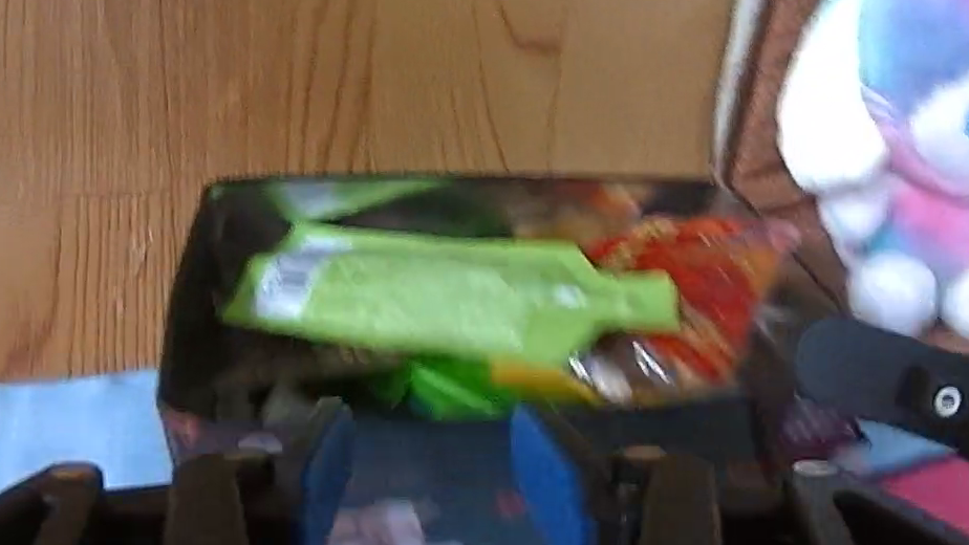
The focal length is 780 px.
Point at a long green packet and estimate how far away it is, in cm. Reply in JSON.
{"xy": [532, 302], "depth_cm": 22.8}
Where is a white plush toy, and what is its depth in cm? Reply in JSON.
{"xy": [957, 80], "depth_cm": 26.3}
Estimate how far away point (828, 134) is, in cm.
29.6
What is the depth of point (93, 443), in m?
0.258
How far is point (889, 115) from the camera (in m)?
0.283
